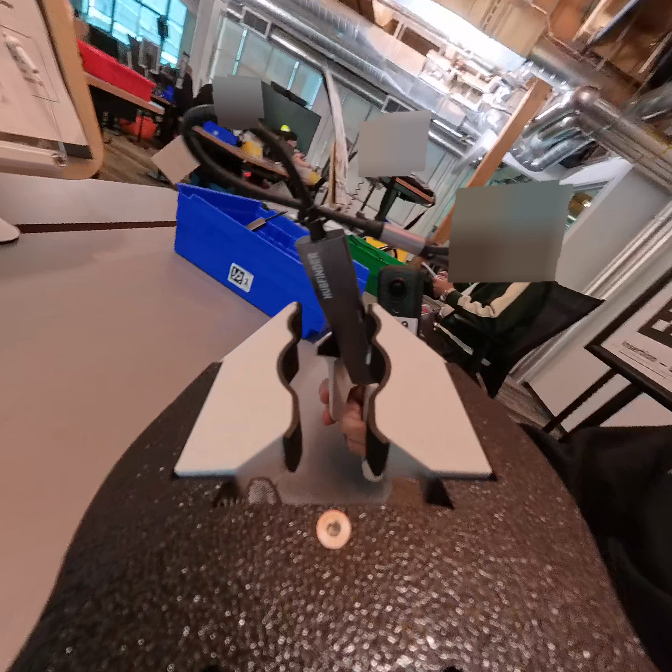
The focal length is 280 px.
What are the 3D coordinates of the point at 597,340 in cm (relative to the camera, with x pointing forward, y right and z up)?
(64.4, 59.8, -1.0)

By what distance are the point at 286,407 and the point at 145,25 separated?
7.88m

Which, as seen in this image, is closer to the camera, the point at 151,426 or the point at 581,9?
the point at 151,426

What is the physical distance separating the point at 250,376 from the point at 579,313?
4.770 ft

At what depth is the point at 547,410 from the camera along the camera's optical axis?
10.440 ft

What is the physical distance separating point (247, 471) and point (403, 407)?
0.04 metres

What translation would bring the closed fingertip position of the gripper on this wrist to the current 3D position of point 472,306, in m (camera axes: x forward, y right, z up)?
(1.010, 0.562, 0.108)

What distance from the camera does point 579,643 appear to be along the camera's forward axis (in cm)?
3.9

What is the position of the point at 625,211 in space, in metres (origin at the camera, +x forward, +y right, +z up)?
(3.112, 3.194, 1.374)

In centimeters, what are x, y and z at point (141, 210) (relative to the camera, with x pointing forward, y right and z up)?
(52.8, -36.5, 23.5)

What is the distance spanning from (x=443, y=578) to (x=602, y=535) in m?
0.40

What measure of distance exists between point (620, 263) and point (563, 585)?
440.4 centimetres

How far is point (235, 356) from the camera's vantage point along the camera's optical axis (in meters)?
0.10

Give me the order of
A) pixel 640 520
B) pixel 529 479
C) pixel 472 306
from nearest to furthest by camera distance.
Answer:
pixel 529 479 → pixel 640 520 → pixel 472 306

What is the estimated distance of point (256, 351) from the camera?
10.0 cm

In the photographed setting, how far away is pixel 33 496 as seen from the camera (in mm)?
156

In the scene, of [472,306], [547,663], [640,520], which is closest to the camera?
[547,663]

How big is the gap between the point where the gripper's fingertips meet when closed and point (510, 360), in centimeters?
131.3

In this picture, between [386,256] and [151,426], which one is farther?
[386,256]

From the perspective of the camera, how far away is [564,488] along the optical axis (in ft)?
0.20

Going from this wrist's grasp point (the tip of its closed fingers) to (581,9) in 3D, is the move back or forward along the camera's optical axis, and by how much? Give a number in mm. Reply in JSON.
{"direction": "forward", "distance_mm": 2629}

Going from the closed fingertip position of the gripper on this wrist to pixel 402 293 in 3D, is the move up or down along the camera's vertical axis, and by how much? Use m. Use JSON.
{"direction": "up", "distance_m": 0.028}

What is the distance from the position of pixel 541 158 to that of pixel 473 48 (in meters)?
2.02

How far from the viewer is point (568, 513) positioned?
5.6cm

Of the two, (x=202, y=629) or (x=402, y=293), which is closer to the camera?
(x=202, y=629)

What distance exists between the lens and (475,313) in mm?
1143

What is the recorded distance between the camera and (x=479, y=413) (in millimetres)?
77
